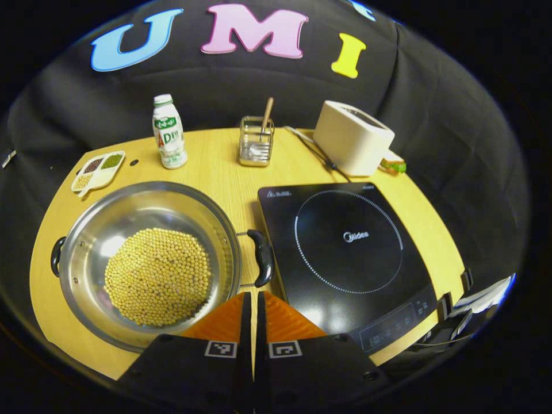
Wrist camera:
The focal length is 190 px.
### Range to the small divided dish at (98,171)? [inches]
roughly 12.3 in

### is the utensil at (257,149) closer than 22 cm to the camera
no

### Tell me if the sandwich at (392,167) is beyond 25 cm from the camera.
yes

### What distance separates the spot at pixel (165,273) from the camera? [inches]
roughly 8.4 in

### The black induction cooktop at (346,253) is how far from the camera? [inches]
roughly 9.2 in

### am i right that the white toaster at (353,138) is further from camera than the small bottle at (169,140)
yes

